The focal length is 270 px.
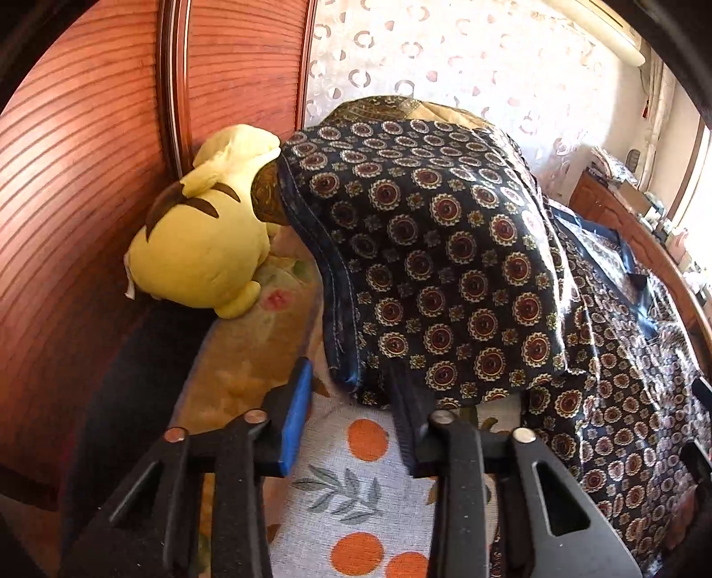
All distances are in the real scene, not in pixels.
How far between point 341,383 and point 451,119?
0.756 ft

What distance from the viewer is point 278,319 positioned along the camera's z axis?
1.323 ft

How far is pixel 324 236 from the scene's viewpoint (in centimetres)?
12.8

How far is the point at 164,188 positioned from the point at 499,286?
0.572m

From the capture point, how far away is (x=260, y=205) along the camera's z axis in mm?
157

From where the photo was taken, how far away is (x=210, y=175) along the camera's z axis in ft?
1.060

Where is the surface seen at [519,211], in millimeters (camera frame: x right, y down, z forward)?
(78, -39, 102)

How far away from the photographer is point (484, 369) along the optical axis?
4.10 inches

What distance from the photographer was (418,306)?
12.2 centimetres

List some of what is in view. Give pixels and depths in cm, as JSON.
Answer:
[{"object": "yellow plush toy", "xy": [200, 249], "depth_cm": 31.4}]

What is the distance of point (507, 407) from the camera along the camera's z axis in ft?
0.361

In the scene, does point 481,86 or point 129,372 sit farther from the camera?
point 481,86

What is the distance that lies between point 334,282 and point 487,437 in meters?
0.100

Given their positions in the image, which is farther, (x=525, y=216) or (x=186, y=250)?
(x=186, y=250)

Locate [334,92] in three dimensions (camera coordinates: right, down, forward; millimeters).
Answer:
(-94, -1407, 1485)

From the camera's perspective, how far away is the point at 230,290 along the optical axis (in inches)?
14.82

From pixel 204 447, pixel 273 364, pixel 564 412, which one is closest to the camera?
pixel 204 447

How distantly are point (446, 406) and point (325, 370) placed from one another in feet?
0.179
